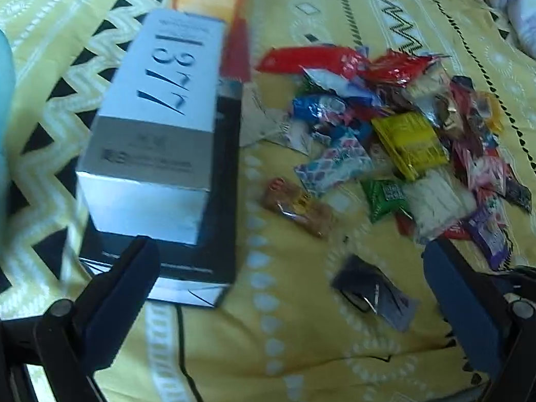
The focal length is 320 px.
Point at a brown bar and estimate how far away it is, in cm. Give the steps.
Position in the image: (297, 206)
Edges: (265, 187), (331, 225)
Apparent span = √((331 - 265)² + (225 - 187)²) = 76 px
Real span ≈ 7.0 cm
Distance = focal length × real span / apparent span = 320 × 7.0 / 76 = 29.5 cm
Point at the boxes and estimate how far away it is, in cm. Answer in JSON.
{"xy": [169, 116], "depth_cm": 14.7}
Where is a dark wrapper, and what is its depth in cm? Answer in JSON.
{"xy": [371, 290], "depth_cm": 24.8}
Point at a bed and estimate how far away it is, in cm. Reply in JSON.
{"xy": [343, 367], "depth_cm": 21.0}
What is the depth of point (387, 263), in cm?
27.6
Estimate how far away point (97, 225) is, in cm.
14.8
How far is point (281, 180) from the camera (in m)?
0.29
